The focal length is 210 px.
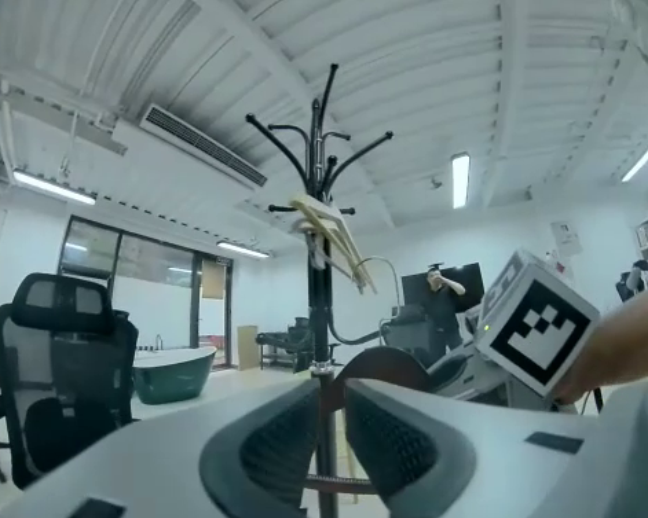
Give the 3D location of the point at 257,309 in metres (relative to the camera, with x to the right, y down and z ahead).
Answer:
(-2.192, 1.665, 6.610)

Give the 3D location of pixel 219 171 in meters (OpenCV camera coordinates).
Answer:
(-1.637, -1.404, 3.013)

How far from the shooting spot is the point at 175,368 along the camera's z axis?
288.2 cm

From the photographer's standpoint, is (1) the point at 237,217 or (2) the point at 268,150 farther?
(1) the point at 237,217

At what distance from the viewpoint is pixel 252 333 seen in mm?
6272

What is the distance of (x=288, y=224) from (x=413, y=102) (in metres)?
4.072

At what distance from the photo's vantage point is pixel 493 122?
243.2 cm

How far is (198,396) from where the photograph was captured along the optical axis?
3238 mm

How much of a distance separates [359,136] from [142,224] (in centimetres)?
529.3

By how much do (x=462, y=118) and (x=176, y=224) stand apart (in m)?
6.618

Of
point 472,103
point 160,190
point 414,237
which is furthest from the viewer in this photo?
point 414,237

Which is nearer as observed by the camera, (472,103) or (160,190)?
(472,103)

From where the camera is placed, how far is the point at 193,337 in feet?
16.799

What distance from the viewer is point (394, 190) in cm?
422.7

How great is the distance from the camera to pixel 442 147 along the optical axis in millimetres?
3085

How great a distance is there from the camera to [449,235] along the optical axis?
476.1 centimetres

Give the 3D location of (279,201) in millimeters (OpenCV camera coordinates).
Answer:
(-983, -1301, 4590)

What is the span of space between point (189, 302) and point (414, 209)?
658.3 centimetres

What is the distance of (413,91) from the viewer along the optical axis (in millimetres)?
2230

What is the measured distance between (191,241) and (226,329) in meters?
2.923

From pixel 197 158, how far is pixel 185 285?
4071 mm

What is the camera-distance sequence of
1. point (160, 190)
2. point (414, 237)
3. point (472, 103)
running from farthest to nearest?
1. point (414, 237)
2. point (160, 190)
3. point (472, 103)

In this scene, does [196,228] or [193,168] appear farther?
[196,228]
